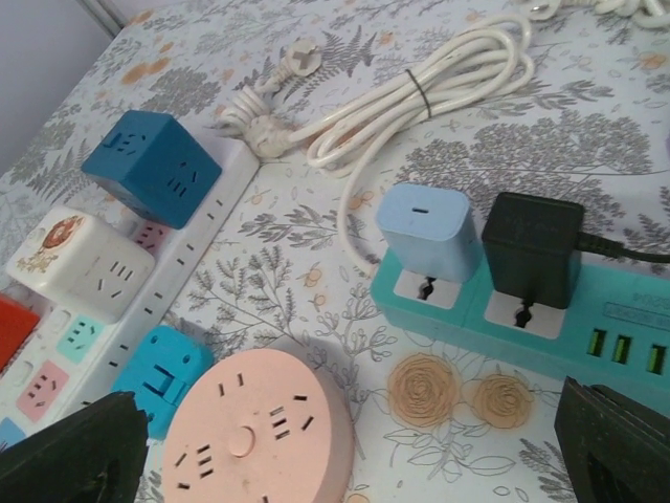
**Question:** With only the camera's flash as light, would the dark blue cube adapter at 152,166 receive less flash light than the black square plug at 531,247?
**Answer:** Yes

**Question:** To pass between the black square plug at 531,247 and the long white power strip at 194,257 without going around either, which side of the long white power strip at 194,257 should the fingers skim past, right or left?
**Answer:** Right

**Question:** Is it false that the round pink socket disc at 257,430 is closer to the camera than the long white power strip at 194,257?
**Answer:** No

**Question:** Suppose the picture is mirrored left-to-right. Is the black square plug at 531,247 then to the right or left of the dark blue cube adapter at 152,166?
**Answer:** Left

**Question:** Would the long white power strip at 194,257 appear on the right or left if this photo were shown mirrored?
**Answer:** Right

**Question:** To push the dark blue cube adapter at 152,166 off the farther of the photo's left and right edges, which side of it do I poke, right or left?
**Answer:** Left

